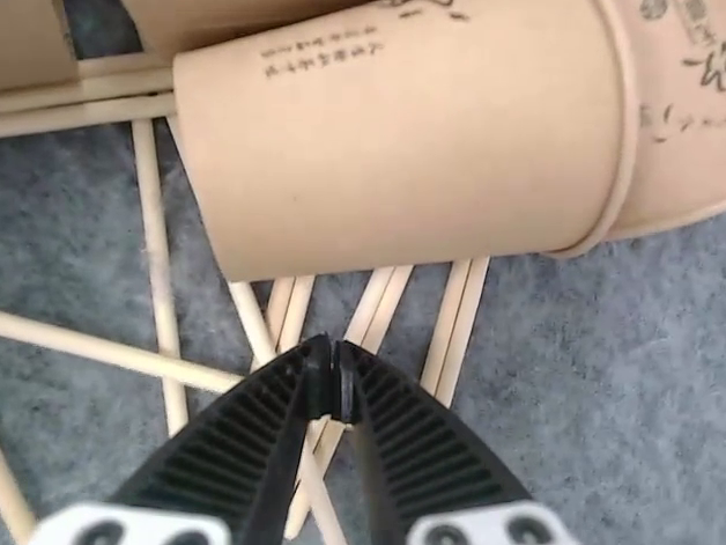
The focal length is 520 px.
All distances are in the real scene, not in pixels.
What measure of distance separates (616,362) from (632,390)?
12 mm

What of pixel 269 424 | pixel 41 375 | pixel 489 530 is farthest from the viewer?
pixel 41 375

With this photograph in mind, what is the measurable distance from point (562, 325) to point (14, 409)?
6.72 inches

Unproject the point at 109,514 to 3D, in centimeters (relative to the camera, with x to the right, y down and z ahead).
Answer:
(-3.5, 3.3, 7.3)

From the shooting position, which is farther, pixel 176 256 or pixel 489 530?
pixel 176 256

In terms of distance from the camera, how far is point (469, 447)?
94 mm

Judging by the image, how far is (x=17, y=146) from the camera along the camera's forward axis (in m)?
0.143

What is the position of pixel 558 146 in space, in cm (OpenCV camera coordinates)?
(4.0, -2.6, 10.6)

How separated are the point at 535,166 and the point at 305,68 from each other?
0.051 metres

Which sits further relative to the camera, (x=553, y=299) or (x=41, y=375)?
(x=553, y=299)

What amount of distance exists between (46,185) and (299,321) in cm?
7.9

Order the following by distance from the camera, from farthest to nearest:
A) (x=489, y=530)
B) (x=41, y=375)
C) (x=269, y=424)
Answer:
(x=41, y=375), (x=269, y=424), (x=489, y=530)

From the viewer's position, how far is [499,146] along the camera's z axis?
0.105 m

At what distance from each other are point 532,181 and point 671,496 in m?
0.155

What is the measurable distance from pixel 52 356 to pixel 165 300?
0.108ft

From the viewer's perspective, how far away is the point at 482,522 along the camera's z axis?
0.242ft

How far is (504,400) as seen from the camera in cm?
17.9

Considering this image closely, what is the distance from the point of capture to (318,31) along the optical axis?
0.109 metres

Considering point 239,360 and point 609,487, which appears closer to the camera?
point 239,360

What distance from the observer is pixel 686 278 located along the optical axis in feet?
0.649

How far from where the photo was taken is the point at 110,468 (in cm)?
14.7

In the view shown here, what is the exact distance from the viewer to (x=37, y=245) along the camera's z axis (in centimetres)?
14.4

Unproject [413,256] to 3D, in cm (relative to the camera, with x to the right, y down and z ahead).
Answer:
(1.2, -0.4, 12.1)
